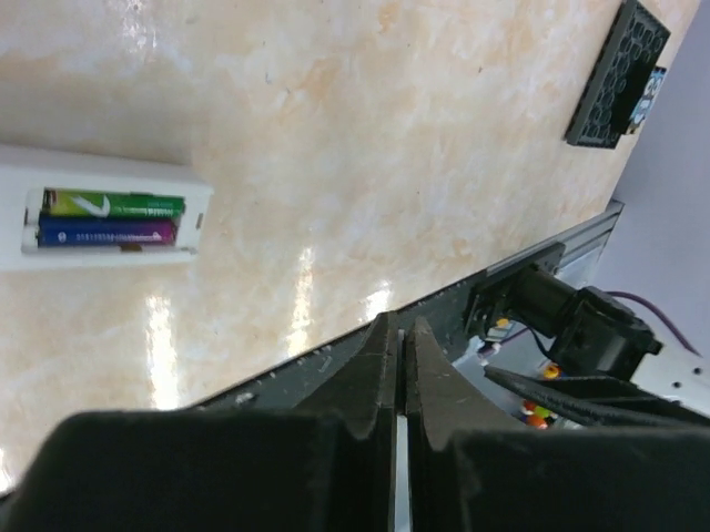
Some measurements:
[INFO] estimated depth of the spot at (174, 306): 9 in
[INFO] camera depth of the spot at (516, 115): 14 in
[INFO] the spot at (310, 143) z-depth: 9 in
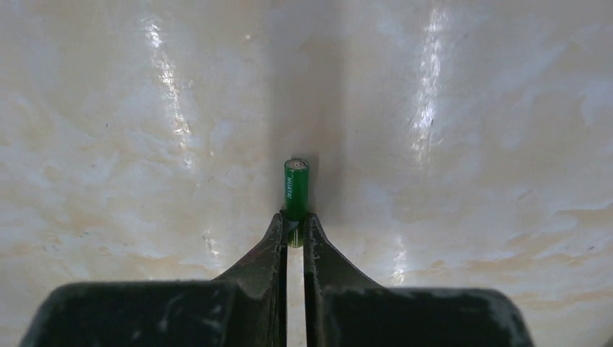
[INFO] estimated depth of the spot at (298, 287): 4 in
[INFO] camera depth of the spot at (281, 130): 5 in
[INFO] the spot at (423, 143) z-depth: 5 in
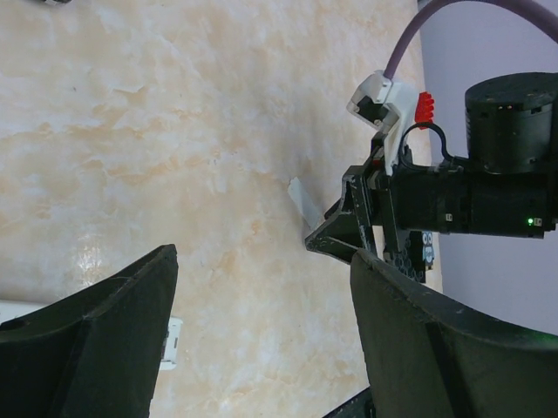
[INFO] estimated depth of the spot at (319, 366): 16 in
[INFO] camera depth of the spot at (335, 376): 17 in
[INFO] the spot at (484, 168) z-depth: 11 in
